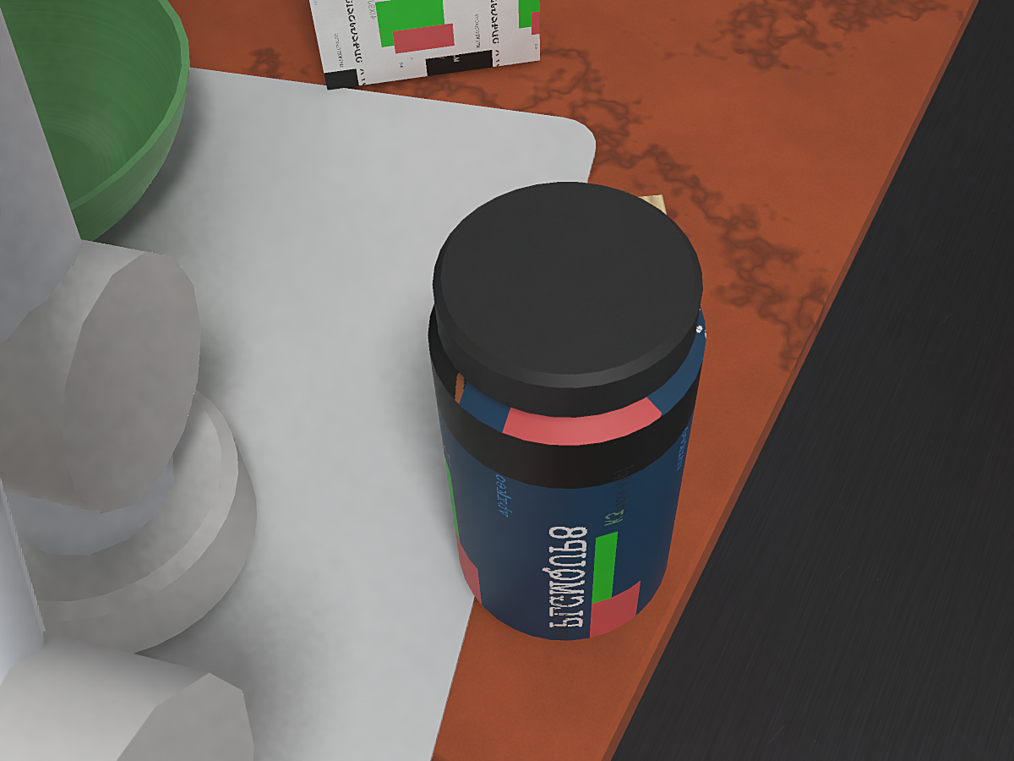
Q: Along the viewing direction, how far away is the jar at (565,400)? Roughly is fine.
A: 24 centimeters.
Q: what is distance of pixel (96,699) to the camera
Roughly is fine.
A: 14 centimeters.
Q: How far away does pixel (255,473) sit from the point where this was shot? Roughly is fine.
A: 38 centimeters.
Q: depth of pixel (138,376) relative to pixel (12,237), how much more
Roughly is fine.
A: 4 centimeters.
Q: Has pixel (642,23) got more than 100 centimeters of space between it and the camera? (yes/no)
A: No.
Q: Depth estimate for pixel (61,552), please. Roughly is fine.
A: 33 centimeters.
